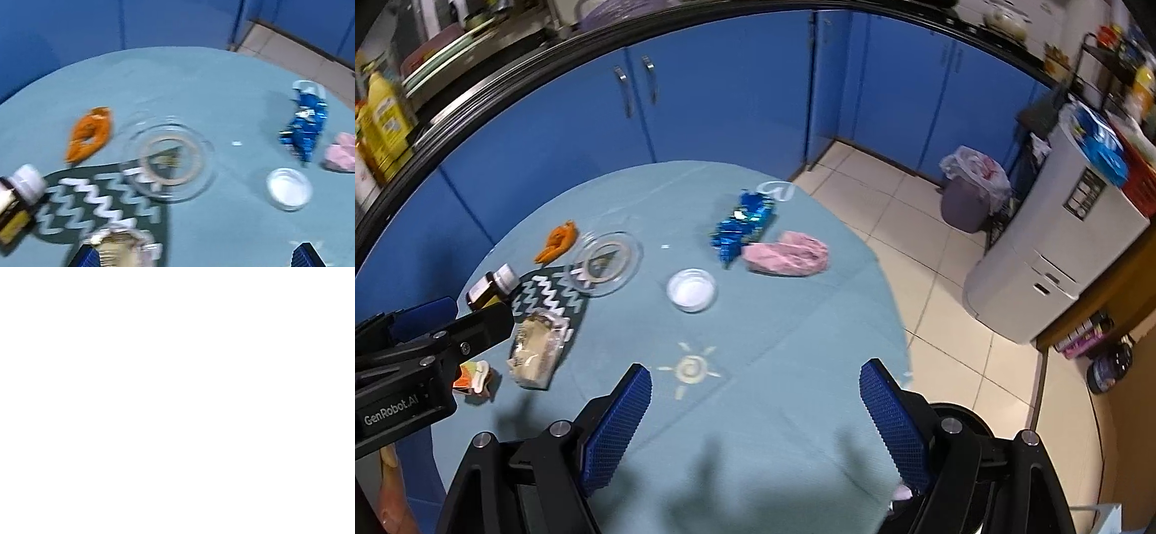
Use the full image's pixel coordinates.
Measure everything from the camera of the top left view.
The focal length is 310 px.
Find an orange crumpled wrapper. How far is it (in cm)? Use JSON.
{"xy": [89, 135], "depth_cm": 29.0}
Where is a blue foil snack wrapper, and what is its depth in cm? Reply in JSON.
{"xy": [307, 125], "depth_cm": 30.3}
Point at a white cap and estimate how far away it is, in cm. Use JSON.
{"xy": [30, 182], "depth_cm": 23.0}
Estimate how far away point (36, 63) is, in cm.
40.5
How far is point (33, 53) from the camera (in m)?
0.387
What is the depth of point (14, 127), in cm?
30.1
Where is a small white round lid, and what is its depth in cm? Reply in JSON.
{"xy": [289, 189], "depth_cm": 27.7}
